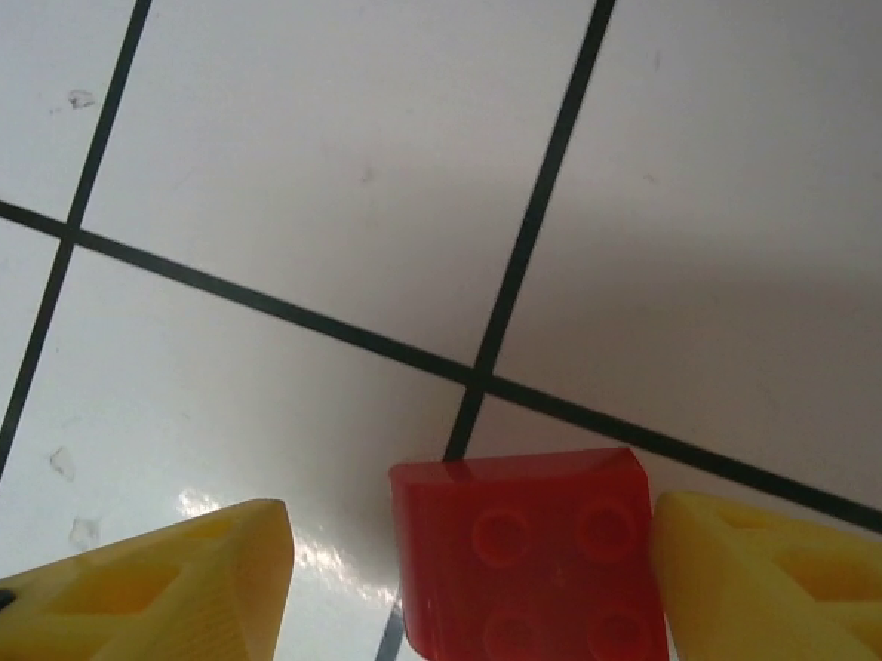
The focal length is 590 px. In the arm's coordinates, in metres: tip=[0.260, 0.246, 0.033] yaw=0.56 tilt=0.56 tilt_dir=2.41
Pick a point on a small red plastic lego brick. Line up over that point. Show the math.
Small red plastic lego brick: at (525, 549)
Where the gripper would land: (471, 525)
Gap right in the image ~ 0.008 m
Gap up in the image ~ -0.004 m
Image right, in the arm's axes = (cos(yaw), sin(yaw)) = (cos(0.56), sin(0.56)) = (0.847, 0.531)
Image up, in the arm's axes = (-sin(yaw), cos(yaw)) = (-0.531, 0.847)
Move = gap right * image right + gap up * image up = 0.008 * (0.847, 0.531) + (-0.004) * (-0.531, 0.847) = (0.009, 0.001) m
New position = tip + move = (0.260, 0.246) + (0.009, 0.001) = (0.269, 0.247) m
Length of the move = sqrt(0.009**2 + 0.001**2) = 0.009 m
Lined up before moving (within 0.02 m)? 0.009 < 0.02, so yes
